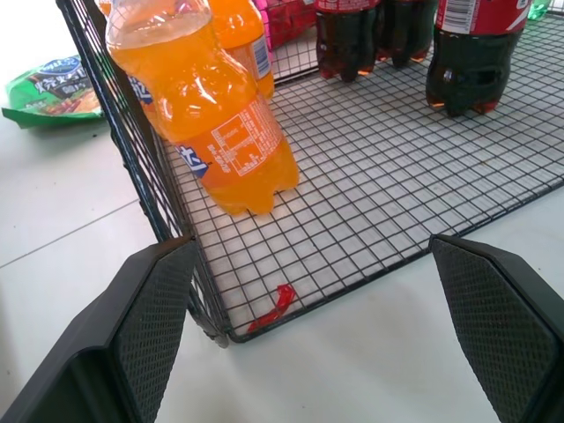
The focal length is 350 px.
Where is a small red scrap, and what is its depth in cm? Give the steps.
Pixel: (285, 300)
Edges: (261, 327), (291, 286)
Span in pixels = √((291 - 261)² + (327 - 286)²) = 51 px
Physical span ≈ 2.7 cm
Depth = focal length · physical span / span in pixels = 350 · 2.7 / 51 = 18.5 cm
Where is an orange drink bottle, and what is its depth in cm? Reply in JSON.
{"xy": [211, 132], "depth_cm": 19.1}
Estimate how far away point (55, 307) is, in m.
0.208
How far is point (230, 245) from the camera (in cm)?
22.3
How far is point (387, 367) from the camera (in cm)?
15.4
